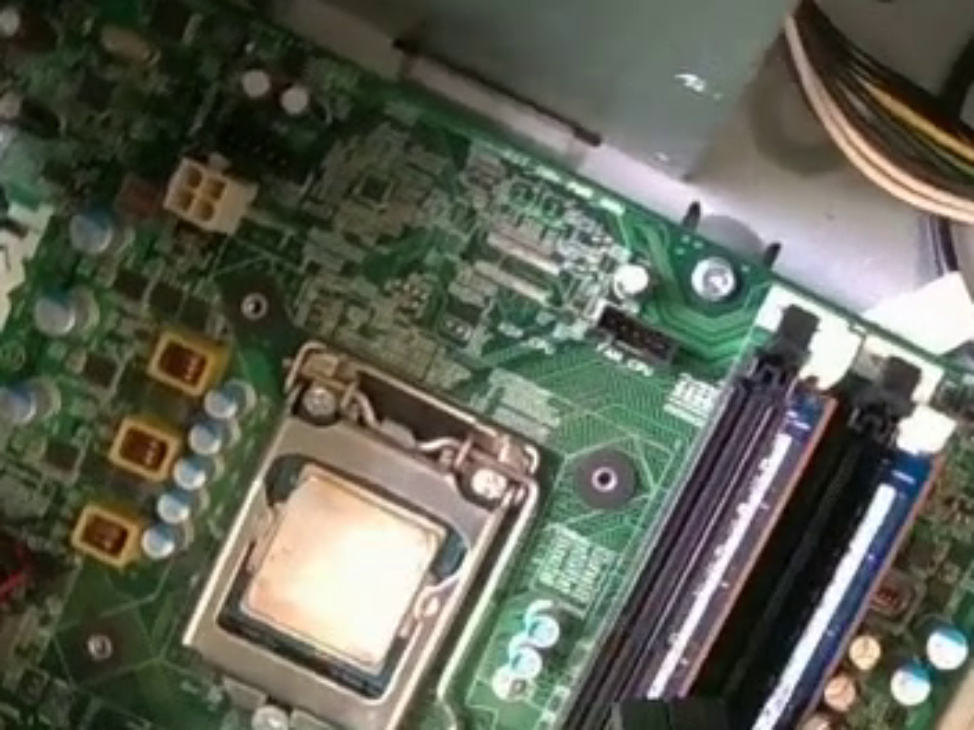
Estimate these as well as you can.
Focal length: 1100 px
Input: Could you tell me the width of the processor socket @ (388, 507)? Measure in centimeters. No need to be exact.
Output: Width-wise, the processor socket @ (388, 507) comes in at 5 cm.
